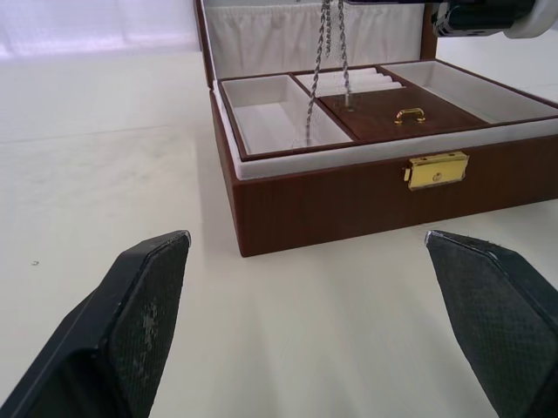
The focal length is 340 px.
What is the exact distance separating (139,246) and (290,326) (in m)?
0.10

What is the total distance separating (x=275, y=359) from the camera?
14.8 cm

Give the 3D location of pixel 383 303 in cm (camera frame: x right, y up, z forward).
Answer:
(5.1, -4.7, 17.0)

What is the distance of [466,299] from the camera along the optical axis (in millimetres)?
80

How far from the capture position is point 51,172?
297 millimetres

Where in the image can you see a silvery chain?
(327, 52)

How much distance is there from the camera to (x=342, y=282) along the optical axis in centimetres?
18.3

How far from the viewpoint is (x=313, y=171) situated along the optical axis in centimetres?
17.8

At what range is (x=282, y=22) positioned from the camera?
313 millimetres

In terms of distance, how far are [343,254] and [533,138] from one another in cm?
13.3

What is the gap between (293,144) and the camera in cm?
24.9

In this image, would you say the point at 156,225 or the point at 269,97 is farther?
the point at 269,97

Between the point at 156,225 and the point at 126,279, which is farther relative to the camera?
the point at 156,225

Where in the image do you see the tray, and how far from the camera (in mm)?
[384, 122], 206 mm

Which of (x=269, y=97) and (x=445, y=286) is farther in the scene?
(x=269, y=97)

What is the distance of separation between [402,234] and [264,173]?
97mm

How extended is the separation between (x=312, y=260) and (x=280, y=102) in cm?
17.7

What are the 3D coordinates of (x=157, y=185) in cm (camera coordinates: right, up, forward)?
(-9.8, 1.9, 27.2)

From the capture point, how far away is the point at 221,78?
0.973ft
